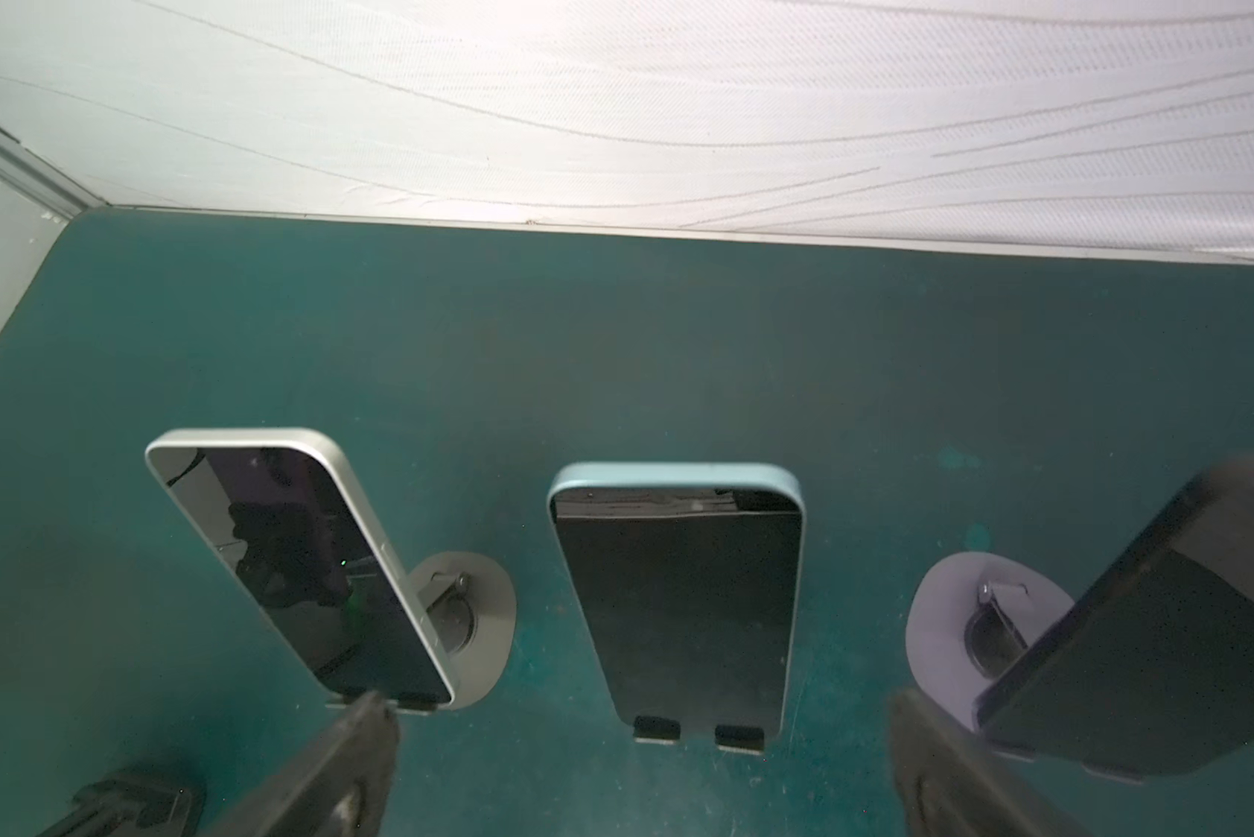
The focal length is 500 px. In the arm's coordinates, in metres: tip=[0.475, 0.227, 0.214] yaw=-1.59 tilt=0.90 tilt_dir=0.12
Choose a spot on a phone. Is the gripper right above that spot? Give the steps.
Phone: pixel (266, 492)
Spot straight below the gripper: (687, 695)
Offset right in the picture: about -0.133 m
Offset up in the picture: about 0.060 m
Picture right, in the arm's axes = (cos(yaw), sin(yaw)) = (cos(-1.59), sin(-1.59)) = (-0.019, -1.000)
Picture up, in the arm's axes = (-sin(yaw), cos(yaw)) = (1.000, -0.019)
Move = offset right * picture right + offset up * picture up = -0.133 * (-0.019, -1.000) + 0.060 * (1.000, -0.019) = (0.063, 0.132) m
Goal = tip + move = (0.475, 0.227) + (0.063, 0.132) = (0.538, 0.359) m
Distance to move = sqrt(0.063^2 + 0.132^2) = 0.146 m
Lined up (within 0.02 m)? 0.146 >= 0.02, so no
